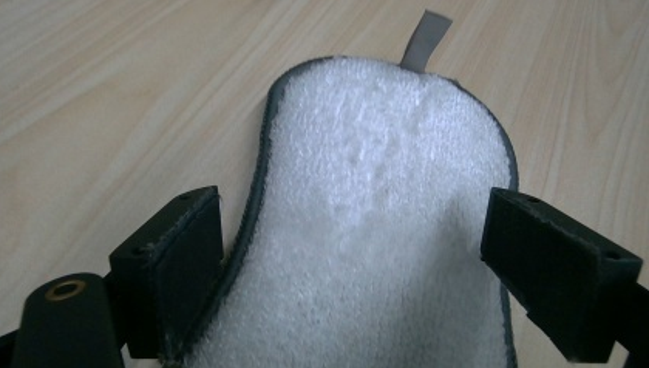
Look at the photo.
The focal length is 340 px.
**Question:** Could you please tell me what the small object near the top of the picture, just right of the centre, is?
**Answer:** A grey fabric tab

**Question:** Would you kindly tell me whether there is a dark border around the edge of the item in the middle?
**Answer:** Yes, there is.

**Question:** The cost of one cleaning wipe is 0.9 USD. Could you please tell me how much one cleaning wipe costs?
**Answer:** 0.9 USD

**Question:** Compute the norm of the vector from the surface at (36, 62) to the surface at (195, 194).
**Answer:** 0.11 m.

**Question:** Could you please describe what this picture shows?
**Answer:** A fluffy white pad with curved sides lies on a light wood-grain surface between two black gripper fingers.

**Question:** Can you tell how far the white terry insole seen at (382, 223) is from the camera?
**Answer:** 0.10 m.

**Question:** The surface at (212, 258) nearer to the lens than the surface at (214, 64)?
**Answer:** Yes.

